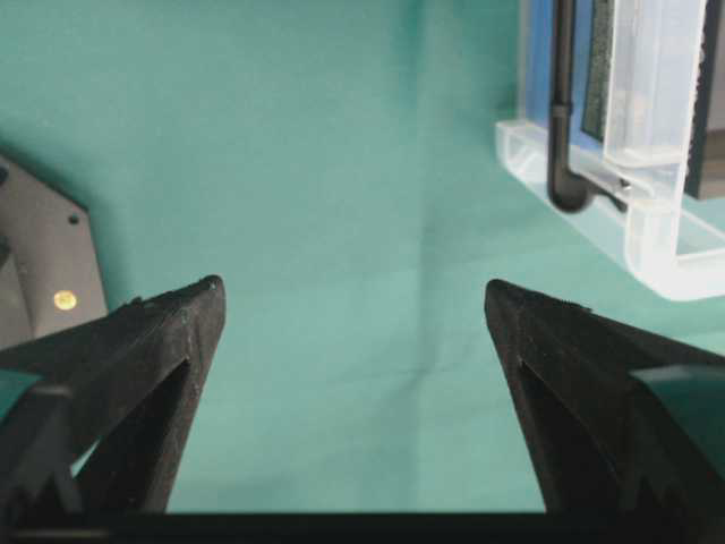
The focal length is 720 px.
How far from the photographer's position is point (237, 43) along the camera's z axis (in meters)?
0.369

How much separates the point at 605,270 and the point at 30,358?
0.425m

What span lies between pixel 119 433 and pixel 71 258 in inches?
10.77

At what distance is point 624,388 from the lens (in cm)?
9.7

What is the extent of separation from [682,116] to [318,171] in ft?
0.668

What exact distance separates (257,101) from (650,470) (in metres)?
0.325

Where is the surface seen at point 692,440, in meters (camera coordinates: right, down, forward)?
(0.042, 0.022, 0.089)

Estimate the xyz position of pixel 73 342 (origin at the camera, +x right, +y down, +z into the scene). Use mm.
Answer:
(-44, 12, 115)

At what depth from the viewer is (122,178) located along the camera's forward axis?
0.385 m

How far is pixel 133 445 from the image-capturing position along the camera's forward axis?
0.432ft

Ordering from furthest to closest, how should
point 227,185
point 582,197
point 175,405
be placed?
point 227,185
point 582,197
point 175,405

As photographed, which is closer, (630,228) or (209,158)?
(630,228)

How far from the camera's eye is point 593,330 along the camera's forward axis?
12.2cm

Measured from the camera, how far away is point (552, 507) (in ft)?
0.418

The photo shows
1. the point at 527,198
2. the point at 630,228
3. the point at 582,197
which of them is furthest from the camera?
the point at 527,198

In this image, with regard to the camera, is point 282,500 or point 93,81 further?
point 282,500

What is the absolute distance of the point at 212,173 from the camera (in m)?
0.394

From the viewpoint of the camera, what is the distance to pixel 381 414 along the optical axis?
0.485 metres

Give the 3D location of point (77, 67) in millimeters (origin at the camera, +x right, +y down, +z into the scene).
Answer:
(-136, -99, 358)

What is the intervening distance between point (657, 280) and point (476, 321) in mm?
193

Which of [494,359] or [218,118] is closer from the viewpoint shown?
[218,118]

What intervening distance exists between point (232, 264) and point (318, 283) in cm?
5.3

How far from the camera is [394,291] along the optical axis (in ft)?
1.468
